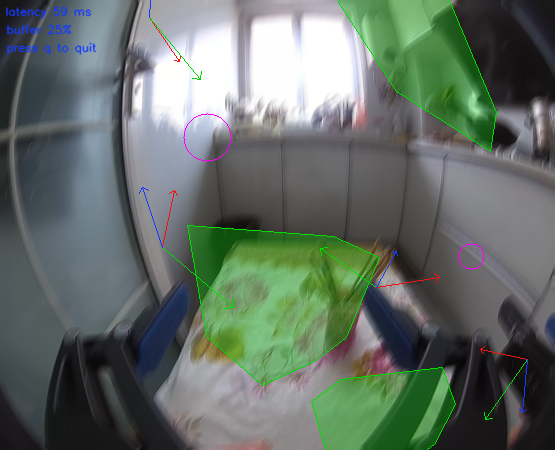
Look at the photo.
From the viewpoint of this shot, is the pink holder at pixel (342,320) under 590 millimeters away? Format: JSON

{"value": true}

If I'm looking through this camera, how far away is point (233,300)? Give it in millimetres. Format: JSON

{"value_mm": 581}

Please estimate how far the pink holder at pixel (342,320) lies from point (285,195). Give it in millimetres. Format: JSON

{"value_mm": 975}

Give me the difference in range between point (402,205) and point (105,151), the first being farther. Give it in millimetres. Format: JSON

{"value_mm": 975}

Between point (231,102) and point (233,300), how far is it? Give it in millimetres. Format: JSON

{"value_mm": 1486}

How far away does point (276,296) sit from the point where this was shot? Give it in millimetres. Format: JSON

{"value_mm": 601}

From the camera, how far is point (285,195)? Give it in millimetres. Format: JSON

{"value_mm": 1310}

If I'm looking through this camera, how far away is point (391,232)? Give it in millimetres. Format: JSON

{"value_mm": 1358}

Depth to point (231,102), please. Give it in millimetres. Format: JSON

{"value_mm": 1447}

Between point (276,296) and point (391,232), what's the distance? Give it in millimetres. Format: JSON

{"value_mm": 1118}

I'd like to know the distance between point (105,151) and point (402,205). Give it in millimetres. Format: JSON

{"value_mm": 1537}

